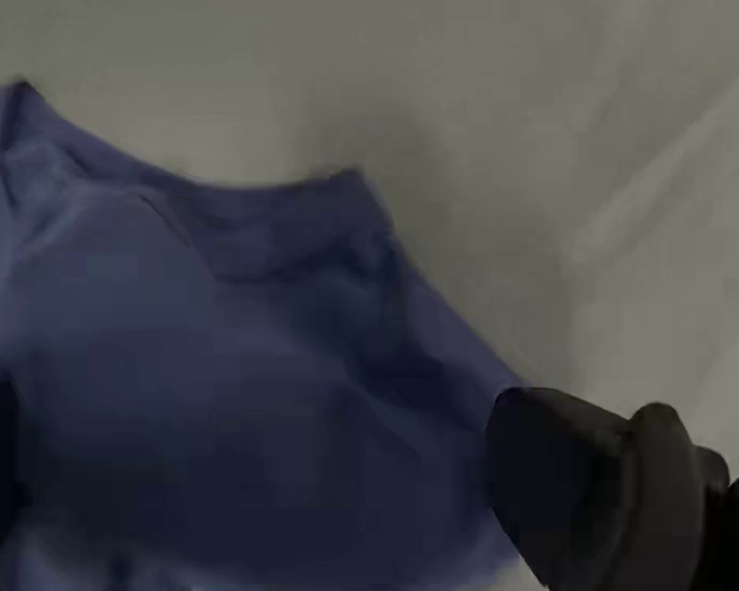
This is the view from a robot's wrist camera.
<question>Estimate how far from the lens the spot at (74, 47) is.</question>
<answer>19.0 centimeters</answer>
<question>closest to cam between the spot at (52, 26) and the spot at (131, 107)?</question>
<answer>the spot at (131, 107)</answer>
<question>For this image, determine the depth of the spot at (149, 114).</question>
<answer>17.1 centimeters</answer>
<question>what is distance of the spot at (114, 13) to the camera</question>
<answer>19.5 centimeters</answer>
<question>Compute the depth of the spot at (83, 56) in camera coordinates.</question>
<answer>18.7 centimeters</answer>
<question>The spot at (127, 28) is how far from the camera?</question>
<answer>18.9 centimeters</answer>
